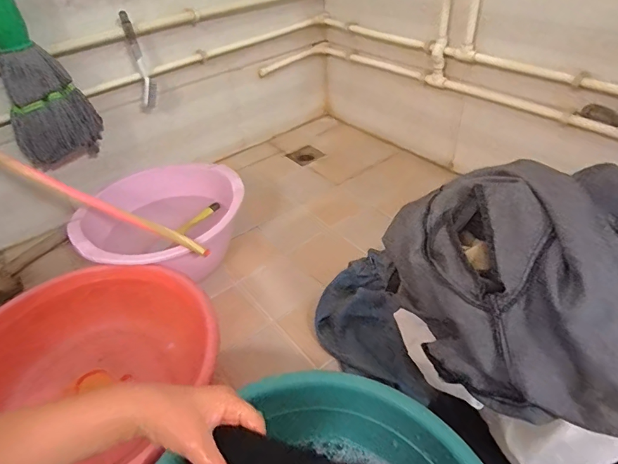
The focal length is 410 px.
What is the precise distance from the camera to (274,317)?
90.5cm

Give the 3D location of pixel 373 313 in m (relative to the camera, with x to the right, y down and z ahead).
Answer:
(0.130, 0.164, 0.832)

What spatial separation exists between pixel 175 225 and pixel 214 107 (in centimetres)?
43.9

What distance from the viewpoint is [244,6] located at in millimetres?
1213

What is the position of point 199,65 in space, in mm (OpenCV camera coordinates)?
(-333, -507, 1214)

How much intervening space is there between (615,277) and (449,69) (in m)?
0.857

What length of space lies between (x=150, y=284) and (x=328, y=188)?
63.5 cm

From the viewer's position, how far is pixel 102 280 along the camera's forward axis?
80.6 centimetres

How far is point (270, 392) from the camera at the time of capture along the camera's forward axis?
56.8 centimetres

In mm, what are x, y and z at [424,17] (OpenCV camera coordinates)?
(378, -701, 1316)

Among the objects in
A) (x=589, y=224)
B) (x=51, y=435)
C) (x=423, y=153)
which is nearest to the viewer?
(x=51, y=435)

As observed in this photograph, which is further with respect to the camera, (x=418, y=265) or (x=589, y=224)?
(x=418, y=265)

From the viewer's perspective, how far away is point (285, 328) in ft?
2.896

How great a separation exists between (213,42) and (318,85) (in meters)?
0.440

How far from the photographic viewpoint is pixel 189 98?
1250 mm

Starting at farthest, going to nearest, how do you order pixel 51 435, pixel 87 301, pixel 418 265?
pixel 87 301 > pixel 418 265 > pixel 51 435

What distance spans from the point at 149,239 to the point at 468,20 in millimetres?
972

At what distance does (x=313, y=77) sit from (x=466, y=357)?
1.209 meters

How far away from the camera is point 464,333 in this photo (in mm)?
490

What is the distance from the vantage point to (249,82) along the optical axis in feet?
4.389

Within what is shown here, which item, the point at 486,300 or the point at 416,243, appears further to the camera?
the point at 416,243

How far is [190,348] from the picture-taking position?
804mm

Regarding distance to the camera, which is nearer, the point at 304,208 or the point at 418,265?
the point at 418,265
